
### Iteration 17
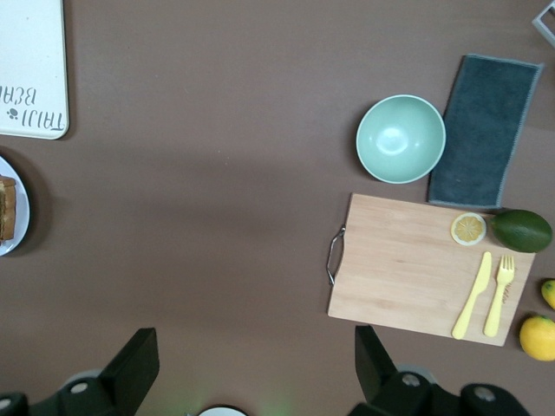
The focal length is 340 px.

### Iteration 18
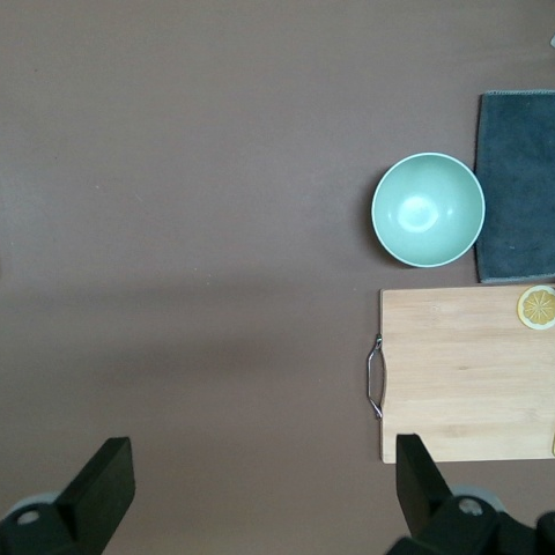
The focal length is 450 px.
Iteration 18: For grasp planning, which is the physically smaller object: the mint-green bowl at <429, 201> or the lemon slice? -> the lemon slice
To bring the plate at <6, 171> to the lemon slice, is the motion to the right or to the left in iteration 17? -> right
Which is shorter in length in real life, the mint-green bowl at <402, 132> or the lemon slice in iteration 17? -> the lemon slice
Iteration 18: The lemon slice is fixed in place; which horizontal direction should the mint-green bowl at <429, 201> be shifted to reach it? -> right
